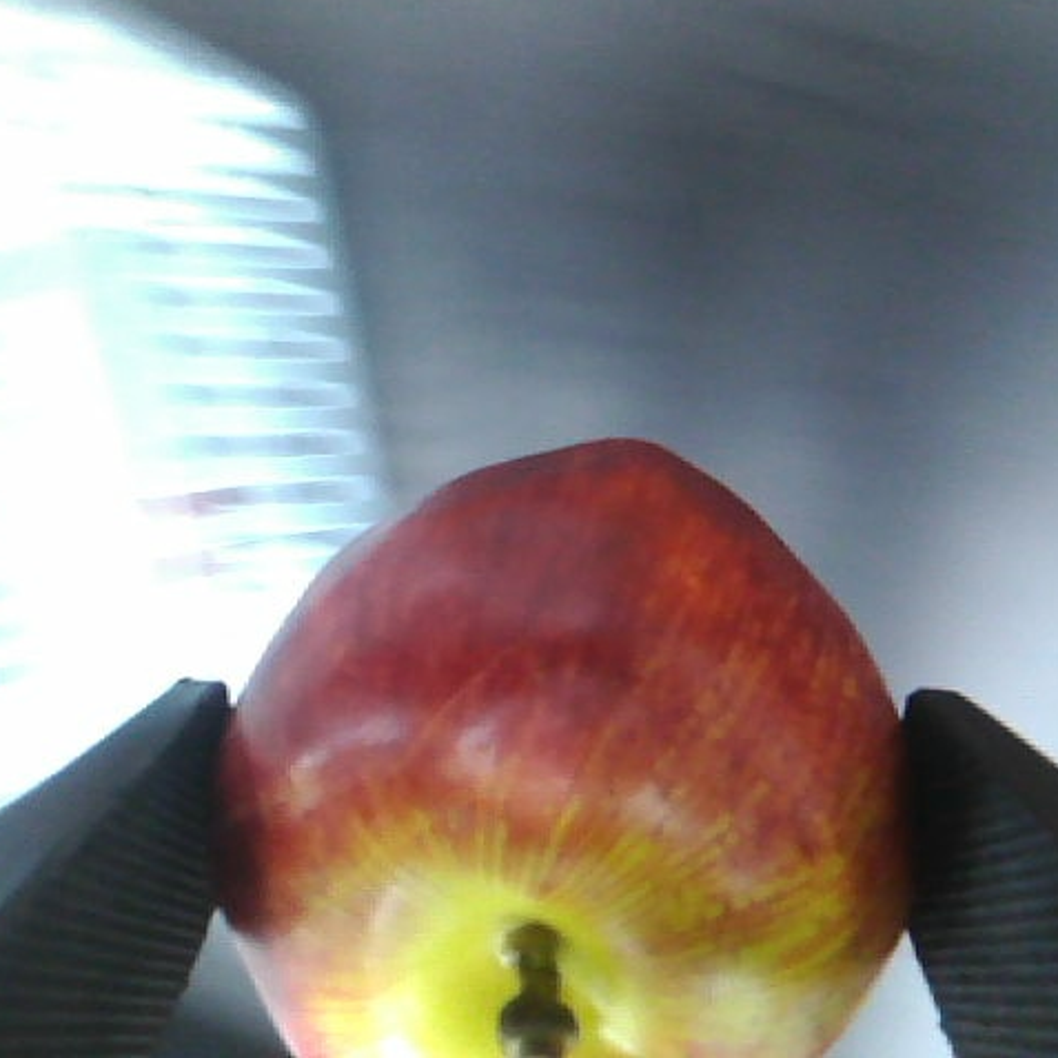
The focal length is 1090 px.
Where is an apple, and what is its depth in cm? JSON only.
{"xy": [562, 764], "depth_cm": 8.4}
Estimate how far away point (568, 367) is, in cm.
30.7
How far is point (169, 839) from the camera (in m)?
0.10
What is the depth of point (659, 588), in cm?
10.3
